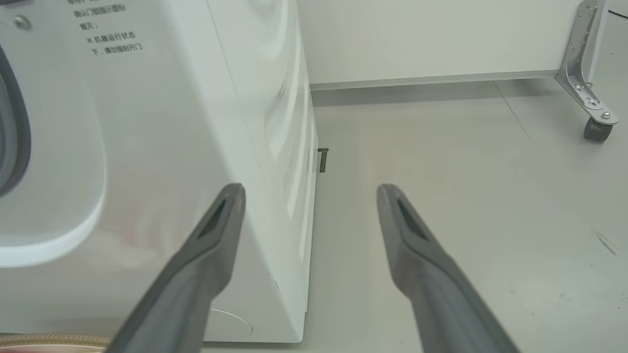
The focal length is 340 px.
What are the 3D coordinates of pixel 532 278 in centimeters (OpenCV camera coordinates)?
(32.6, 15.3, 51.7)

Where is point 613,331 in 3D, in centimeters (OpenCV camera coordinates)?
(39.4, 20.4, 45.0)

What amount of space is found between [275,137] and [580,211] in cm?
56.1

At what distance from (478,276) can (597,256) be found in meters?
0.189

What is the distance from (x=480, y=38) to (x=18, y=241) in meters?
0.892

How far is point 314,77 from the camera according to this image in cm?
84.6

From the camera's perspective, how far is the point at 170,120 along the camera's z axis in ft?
0.667

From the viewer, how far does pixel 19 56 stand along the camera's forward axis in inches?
7.63

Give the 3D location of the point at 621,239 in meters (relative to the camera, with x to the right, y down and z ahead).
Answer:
(0.491, 0.100, 0.545)

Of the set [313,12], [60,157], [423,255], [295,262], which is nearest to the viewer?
[423,255]

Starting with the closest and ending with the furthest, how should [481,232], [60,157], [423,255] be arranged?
[423,255], [60,157], [481,232]

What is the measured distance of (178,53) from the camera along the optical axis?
175 millimetres

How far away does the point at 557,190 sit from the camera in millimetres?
633

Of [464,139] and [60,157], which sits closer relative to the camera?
[60,157]

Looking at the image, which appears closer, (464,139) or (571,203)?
(571,203)

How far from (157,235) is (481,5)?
770mm

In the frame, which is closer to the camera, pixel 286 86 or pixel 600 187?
pixel 286 86

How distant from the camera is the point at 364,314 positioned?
0.501 metres

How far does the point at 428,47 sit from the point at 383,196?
781mm

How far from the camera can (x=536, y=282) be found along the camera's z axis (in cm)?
51.2

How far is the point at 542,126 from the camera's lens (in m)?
0.773

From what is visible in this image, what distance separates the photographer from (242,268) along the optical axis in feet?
1.054

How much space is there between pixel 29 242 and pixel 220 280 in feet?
1.233
